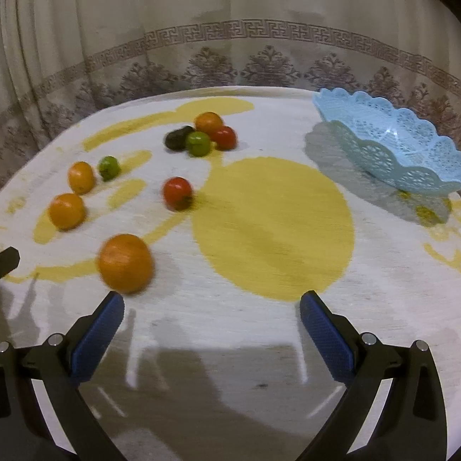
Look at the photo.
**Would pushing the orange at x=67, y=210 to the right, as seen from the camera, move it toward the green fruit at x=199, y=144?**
Yes

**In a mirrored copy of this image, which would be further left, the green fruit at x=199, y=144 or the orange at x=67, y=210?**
The green fruit

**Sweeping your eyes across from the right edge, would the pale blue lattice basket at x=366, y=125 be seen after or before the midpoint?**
Before

